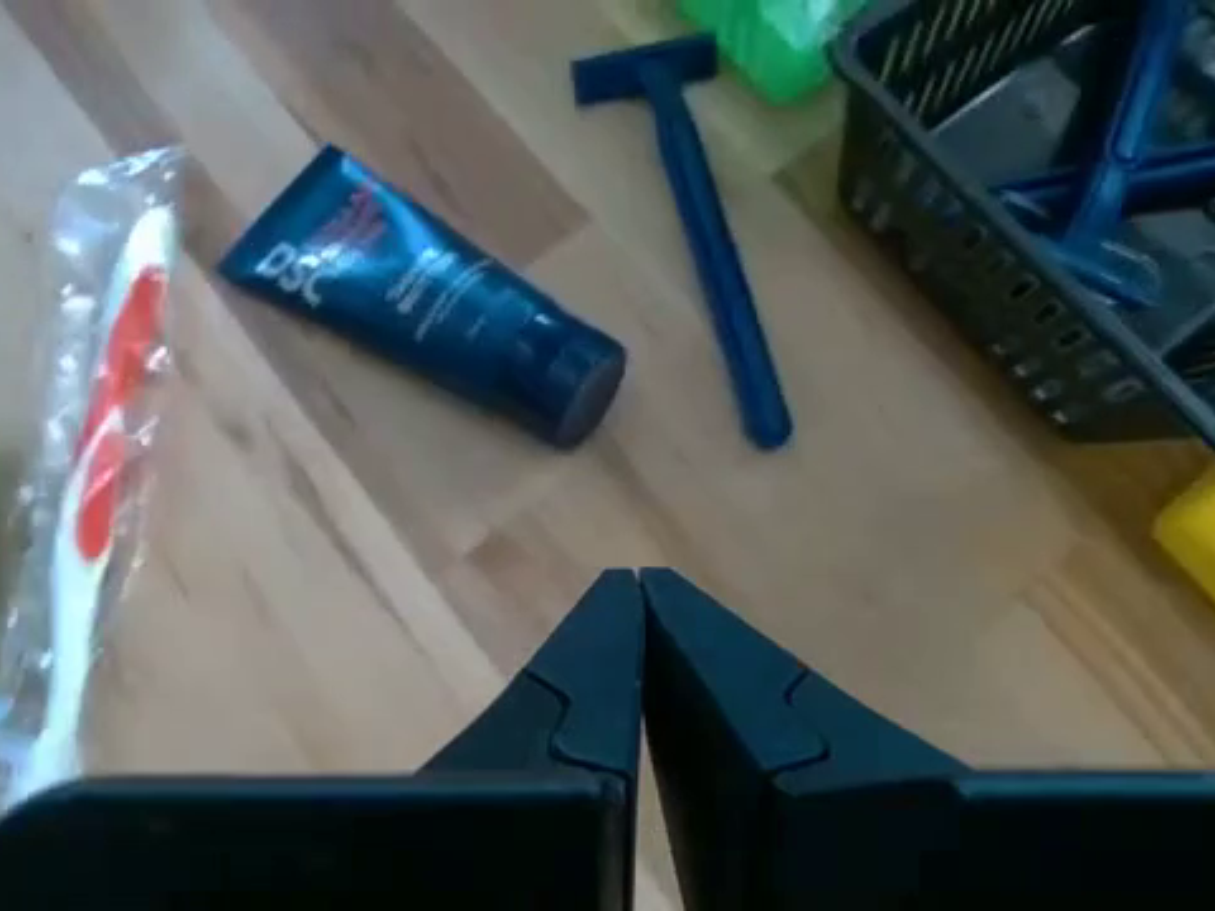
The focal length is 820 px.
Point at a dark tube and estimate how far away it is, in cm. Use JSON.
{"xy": [348, 256], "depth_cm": 19.6}
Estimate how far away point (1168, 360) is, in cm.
19.6
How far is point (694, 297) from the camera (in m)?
0.207
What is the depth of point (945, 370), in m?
0.202
